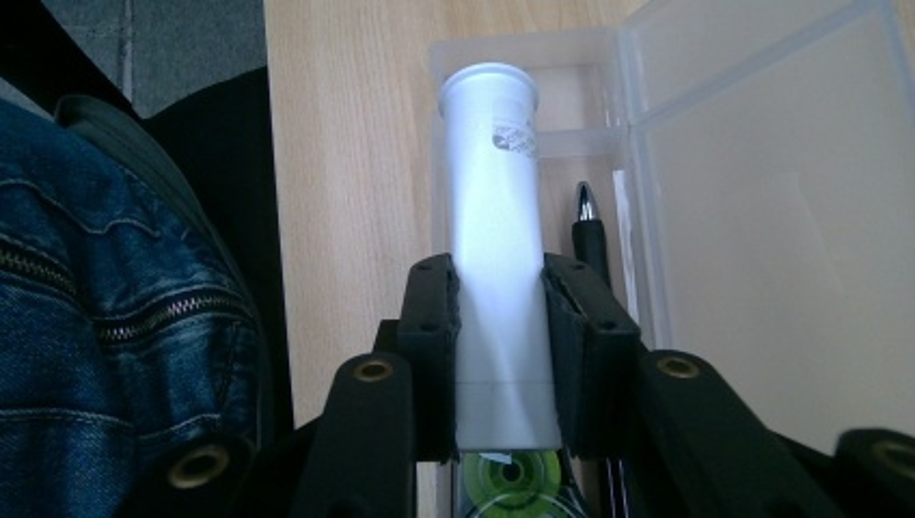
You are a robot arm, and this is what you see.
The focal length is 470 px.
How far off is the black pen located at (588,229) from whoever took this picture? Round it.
approx. 17 centimetres
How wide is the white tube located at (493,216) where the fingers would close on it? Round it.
approx. 2 centimetres
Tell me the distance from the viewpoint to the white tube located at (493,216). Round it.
approx. 10 centimetres
